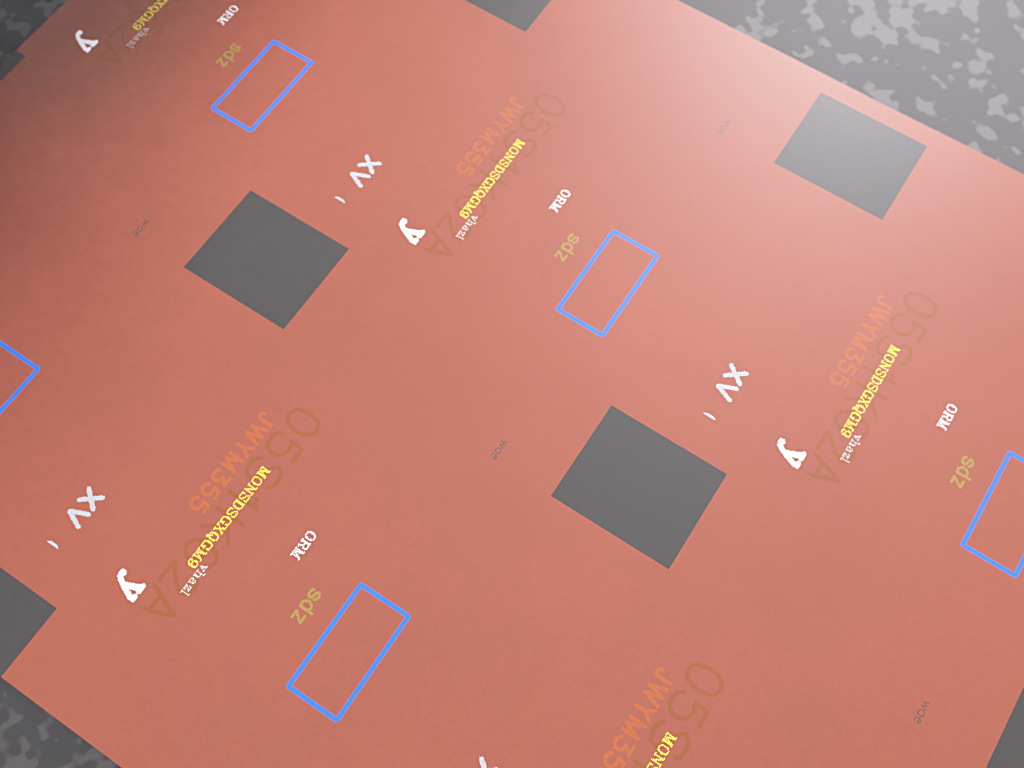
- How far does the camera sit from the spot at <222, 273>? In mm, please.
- Roughly 202 mm from the viewpoint.
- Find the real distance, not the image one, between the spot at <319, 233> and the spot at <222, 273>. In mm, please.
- It's about 18 mm.
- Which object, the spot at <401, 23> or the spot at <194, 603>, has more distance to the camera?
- the spot at <401, 23>
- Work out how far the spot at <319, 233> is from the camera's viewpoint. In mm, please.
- 205 mm, roughly.
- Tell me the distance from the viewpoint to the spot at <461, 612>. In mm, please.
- About 179 mm.
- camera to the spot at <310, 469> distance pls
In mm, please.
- Around 188 mm.
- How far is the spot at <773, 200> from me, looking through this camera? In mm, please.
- I'd say 209 mm.
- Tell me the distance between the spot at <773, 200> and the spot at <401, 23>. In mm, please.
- approx 79 mm
